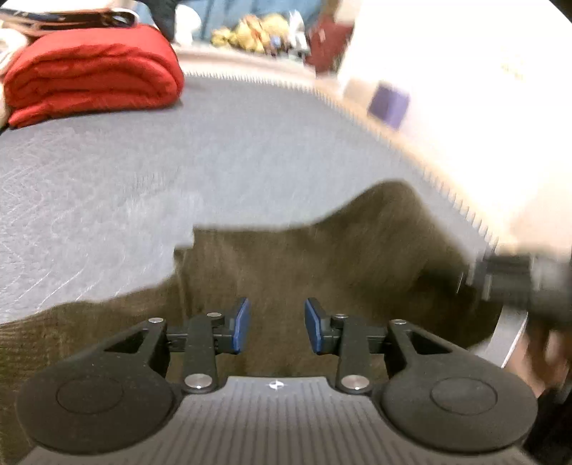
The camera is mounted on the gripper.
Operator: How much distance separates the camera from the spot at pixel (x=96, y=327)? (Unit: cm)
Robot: 20.2 cm
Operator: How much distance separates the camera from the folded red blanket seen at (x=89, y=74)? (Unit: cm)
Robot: 44.6 cm
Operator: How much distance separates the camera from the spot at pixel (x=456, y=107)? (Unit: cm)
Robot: 98.6 cm
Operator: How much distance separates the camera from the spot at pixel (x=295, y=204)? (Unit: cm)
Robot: 46.3 cm
